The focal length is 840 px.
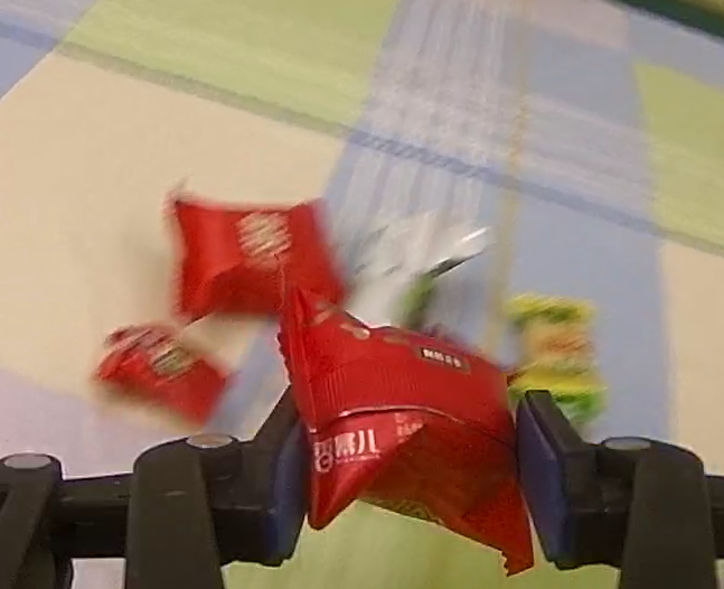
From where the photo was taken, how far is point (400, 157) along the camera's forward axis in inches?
14.41

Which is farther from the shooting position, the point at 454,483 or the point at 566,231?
the point at 566,231

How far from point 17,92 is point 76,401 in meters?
0.168

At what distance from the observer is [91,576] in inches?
8.11

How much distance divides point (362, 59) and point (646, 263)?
178mm

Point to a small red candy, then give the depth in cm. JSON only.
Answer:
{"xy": [160, 375], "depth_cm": 23.9}

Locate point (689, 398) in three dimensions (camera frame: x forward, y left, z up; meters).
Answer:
(0.296, -0.122, -0.041)

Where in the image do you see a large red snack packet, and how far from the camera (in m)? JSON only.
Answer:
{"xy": [412, 426], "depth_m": 0.134}

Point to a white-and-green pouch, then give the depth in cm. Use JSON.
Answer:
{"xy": [423, 258], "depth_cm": 28.5}

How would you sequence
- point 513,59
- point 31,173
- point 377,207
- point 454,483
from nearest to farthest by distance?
1. point 454,483
2. point 31,173
3. point 377,207
4. point 513,59

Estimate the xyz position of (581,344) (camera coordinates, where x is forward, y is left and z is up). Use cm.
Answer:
(29.2, -7.8, -1.9)

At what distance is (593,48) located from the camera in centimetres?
49.3

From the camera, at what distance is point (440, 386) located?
0.143 metres

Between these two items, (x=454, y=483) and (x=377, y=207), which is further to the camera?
(x=377, y=207)

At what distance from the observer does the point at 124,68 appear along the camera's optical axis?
0.370 m

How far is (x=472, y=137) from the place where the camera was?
389 millimetres

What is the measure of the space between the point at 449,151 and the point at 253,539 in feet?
0.981

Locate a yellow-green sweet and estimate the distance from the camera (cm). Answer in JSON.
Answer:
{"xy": [557, 358], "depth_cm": 28.4}

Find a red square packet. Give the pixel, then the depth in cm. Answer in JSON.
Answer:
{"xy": [250, 258], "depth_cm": 26.7}

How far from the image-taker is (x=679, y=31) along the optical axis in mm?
551

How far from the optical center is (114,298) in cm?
27.5

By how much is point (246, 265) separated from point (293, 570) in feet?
0.318
